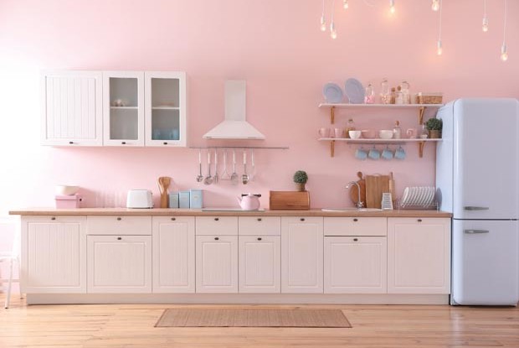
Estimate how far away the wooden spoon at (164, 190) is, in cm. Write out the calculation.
Opposite edges: (164, 176), (164, 208)
Physical size across the line of sight ≈ 29.4 cm
Size in pixels = 208 − 176 = 32 px
Focal length ≈ 560 px
Distance from the camera = focal length × physical size ÷ size in pixels = 560 × 29.4 ÷ 32 = 514.5 cm
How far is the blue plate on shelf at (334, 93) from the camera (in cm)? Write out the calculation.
Opposite edges: (322, 93), (343, 93)
Physical size across the line of sight ≈ 18.9 cm
Size in pixels = 343 − 322 = 21 px
Distance from the camera = focal length × physical size ÷ size in pixels = 560 × 18.9 ÷ 21 = 504.0 cm
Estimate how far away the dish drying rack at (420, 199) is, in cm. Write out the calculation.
Opposite edges: (399, 200), (437, 200)
Physical size across the line of sight ≈ 33.6 cm
Size in pixels = 437 − 399 = 38 px
Distance from the camera = focal length × physical size ÷ size in pixels = 560 × 33.6 ÷ 38 = 495.2 cm
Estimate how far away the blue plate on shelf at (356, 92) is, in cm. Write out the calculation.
Opposite edges: (354, 78), (354, 103)
Physical size across the line of sight ≈ 23.2 cm
Size in pixels = 103 − 78 = 25 px
Distance from the camera = focal length × physical size ÷ size in pixels = 560 × 23.2 ÷ 25 = 519.7 cm
